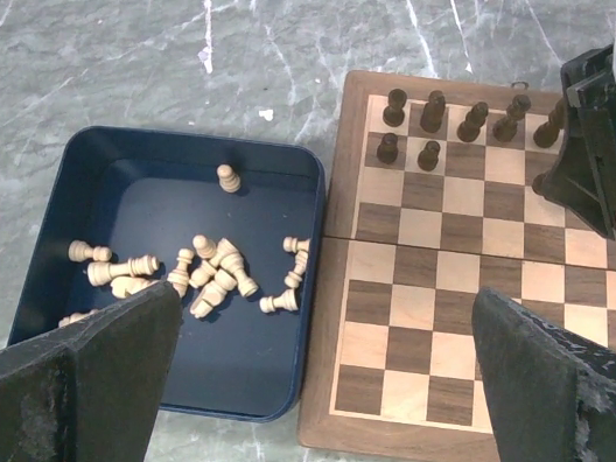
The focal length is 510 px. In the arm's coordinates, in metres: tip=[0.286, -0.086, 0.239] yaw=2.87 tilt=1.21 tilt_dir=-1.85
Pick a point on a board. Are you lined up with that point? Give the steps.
Board: pixel (440, 231)
Where the gripper would land if it went straight down: (329, 356)
Error right in the picture ≈ 0.080 m
Error up in the picture ≈ 0.090 m
Picture right, in the arm's axes = (cos(yaw), sin(yaw)) = (cos(2.87), sin(2.87)) = (-0.963, 0.268)
Picture up, in the arm's axes = (-sin(yaw), cos(yaw)) = (-0.268, -0.963)
Move = error right * picture right + error up * picture up = 0.080 * (-0.963, 0.268) + 0.090 * (-0.268, -0.963) = (-0.101, -0.065) m
New position = tip + move = (0.286, -0.086) + (-0.101, -0.065) = (0.185, -0.151) m
Distance to move = sqrt((-0.101)^2 + (-0.065)^2) = 0.120 m
Lined up (within 0.02 m)? 0.120 >= 0.02, so no
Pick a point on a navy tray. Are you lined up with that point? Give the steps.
Navy tray: pixel (138, 196)
Where the gripper would land if it went straight down: (329, 356)
Error right in the picture ≈ -0.155 m
Error up in the picture ≈ 0.123 m
Picture right, in the arm's axes = (cos(yaw), sin(yaw)) = (cos(2.87), sin(2.87)) = (-0.963, 0.268)
Picture up, in the arm's axes = (-sin(yaw), cos(yaw)) = (-0.268, -0.963)
Move = error right * picture right + error up * picture up = -0.155 * (-0.963, 0.268) + 0.123 * (-0.268, -0.963) = (0.116, -0.160) m
New position = tip + move = (0.286, -0.086) + (0.116, -0.160) = (0.402, -0.246) m
Distance to move = sqrt(0.116^2 + (-0.160)^2) = 0.198 m
Lined up (within 0.02 m)? 0.198 >= 0.02, so no
